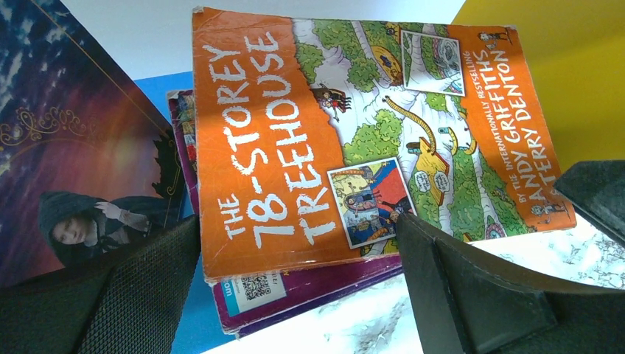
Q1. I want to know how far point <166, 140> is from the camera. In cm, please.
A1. around 19.6 centimetres

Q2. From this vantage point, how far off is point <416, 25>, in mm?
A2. around 189 millimetres

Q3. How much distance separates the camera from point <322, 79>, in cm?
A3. around 16.4 centimetres

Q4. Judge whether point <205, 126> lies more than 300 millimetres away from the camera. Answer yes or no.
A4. no

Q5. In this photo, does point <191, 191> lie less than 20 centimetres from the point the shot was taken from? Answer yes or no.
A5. yes

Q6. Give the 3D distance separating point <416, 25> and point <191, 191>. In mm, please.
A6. around 160 millimetres

